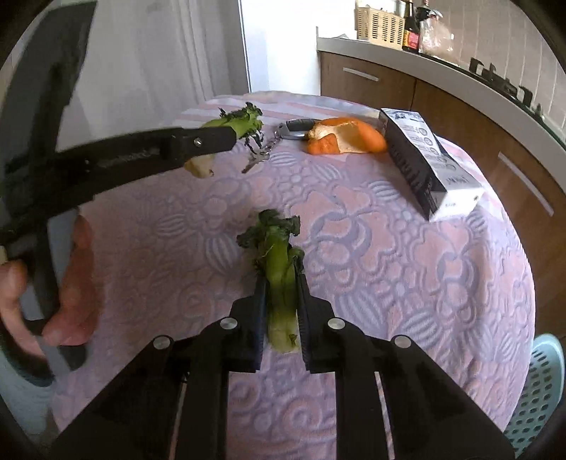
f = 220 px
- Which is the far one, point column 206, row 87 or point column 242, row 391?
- Point column 206, row 87 is the farther one.
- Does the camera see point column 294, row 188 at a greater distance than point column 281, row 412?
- yes
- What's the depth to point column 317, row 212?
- Looks like 16.5cm.
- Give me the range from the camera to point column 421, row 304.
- I'd estimate 11.6cm.
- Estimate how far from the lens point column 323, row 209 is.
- Point column 323, row 209 sits about 16.7cm away.
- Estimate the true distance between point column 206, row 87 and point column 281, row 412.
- About 107.1cm, straight-line.
